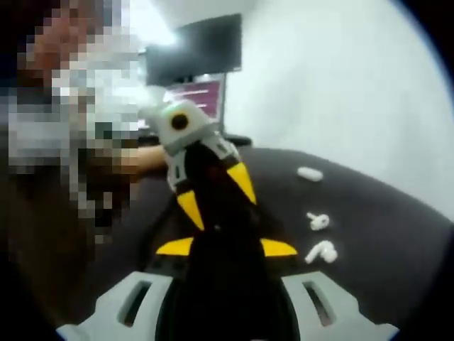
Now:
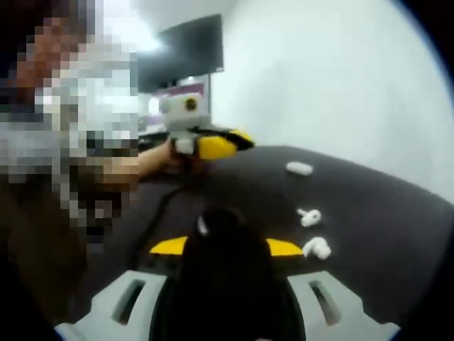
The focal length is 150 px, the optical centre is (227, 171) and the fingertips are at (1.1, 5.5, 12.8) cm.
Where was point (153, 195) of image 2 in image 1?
[162, 192]
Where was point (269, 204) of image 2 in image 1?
[279, 207]
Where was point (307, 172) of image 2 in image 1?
[317, 179]
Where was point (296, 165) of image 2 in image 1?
[307, 171]
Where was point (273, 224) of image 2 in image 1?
[281, 227]
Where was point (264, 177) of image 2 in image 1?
[274, 180]
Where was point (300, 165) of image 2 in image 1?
[310, 170]
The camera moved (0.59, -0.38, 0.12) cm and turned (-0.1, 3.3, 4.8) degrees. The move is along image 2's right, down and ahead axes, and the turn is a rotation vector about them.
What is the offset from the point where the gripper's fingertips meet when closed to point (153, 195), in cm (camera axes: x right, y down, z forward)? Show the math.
Match in image 1: (162, 192)
Lens distortion: small
Corrected for the turn = (162, 192) rotated by (0.1, -3.3, -4.8) degrees = (154, 198)
Parallax in y = 198 - 195 = 3 px, too small to triangulate
Depth ~ 22.6 cm
Right of the camera ~ -12.2 cm
Down from the camera ~ 4.0 cm
From the fingertips = (right, down, depth) - fingertips = (-12.2, 4.0, 22.6) - (1.1, 5.5, 12.8) = (-13.3, -1.5, 9.8) cm
Between the fingers? no
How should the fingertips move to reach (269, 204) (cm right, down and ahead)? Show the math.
Match in image 1: (279, 207)
Lens distortion: small
Corrected for the turn = (279, 207) rotated by (0.1, -3.3, -4.8) degrees = (272, 202)
Parallax in x = 272 - 269 = 3 px, too small to triangulate
Depth ~ 19.2 cm
Right of the camera ~ 5.7 cm
Down from the camera ~ 4.4 cm
From the fingertips = (right, down, depth) - fingertips = (5.7, 4.4, 19.2) - (1.1, 5.5, 12.8) = (4.6, -1.1, 6.4) cm
Between the fingers? no
